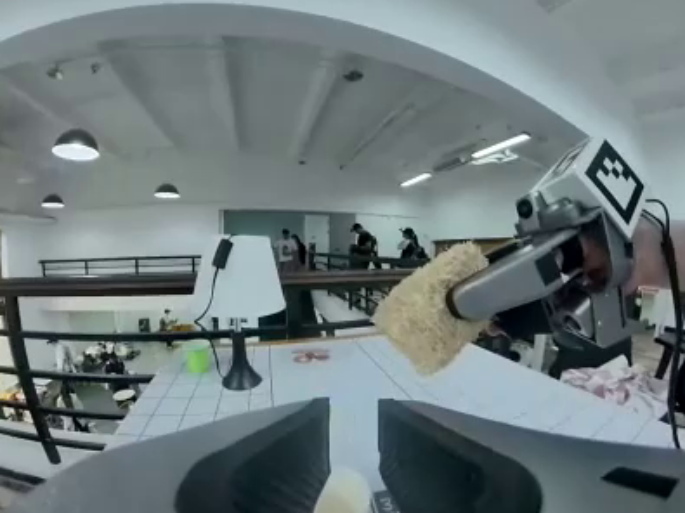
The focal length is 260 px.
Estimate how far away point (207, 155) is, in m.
5.334
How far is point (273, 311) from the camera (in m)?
0.571
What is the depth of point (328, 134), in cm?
499.5
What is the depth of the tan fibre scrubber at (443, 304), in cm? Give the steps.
Actual size ~ 6.8 cm
Endpoints: (413, 272), (475, 338)
Size in pixels = sqrt((475 - 413)**2 + (338 - 272)**2) = 91 px
Depth = focal length * actual size / size in pixels = 260 * 6.8 / 91 = 19.4 cm
